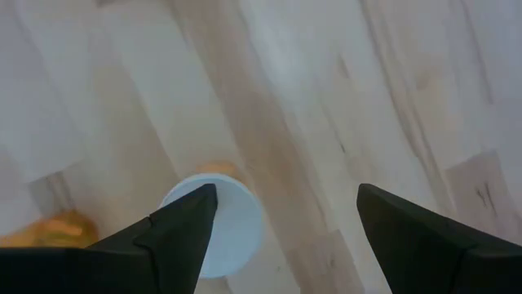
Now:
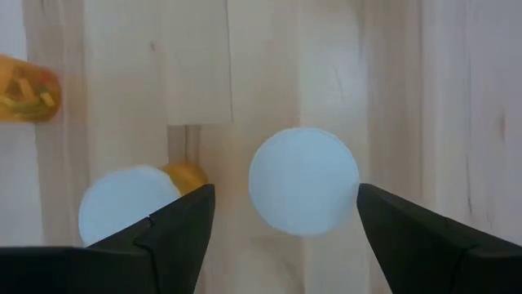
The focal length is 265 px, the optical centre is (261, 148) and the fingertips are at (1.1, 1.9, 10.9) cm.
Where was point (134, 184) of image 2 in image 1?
out of view
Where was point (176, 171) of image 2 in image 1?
[46, 225]
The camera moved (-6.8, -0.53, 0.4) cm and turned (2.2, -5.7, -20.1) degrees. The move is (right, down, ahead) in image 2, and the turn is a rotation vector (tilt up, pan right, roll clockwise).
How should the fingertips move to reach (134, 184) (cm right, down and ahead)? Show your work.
Same point in image 1: out of view, so can't triangulate
Depth by eye ≈ 11.1 cm
Right of the camera = (x - centre x) * depth / focal length = (134 - 261) * 11.1 / 265 = -5.3 cm
Down from the camera = (y - centre y) * depth / focal length = (184 - 148) * 11.1 / 265 = 1.5 cm
Offset = (right, down, depth) - fingertips = (-5.3, 1.5, 11.1) - (1.1, 1.9, 10.9) = (-6.4, -0.4, 0.2) cm
Between the fingers? no
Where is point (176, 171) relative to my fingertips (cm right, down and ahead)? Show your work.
Same point in image 1: (46, 225)
Lens distortion: small
Without the rotation = (46, 225) rotated by (-2.2, 5.7, 20.1) degrees = (71, 161)
Shift in x = 71 - 176 = -105 px
Pixels from centre = 71 - 261 = -190 px
Depth = (focal length * move right - pixels from centre * move ahead) / shift = (265 * (-6.8) - (-190) * 0.4) / (-105) = (-1802 - (-76)) / (-105) = -1726 / (-105) = 16.4 cm
Right of the camera = (x - centre x) * depth / focal length = (176 - 261) * 16.4 / 265 = -5.3 cm
Down from the camera = (y - centre y) * depth / focal length = (171 - 148) * 16.4 / 265 = 1.4 cm
Offset = (right, down, depth) - fingertips = (-5.3, 1.4, 16.4) - (1.1, 1.9, 10.9) = (-6.4, -0.5, 5.5) cm
Between the fingers? no
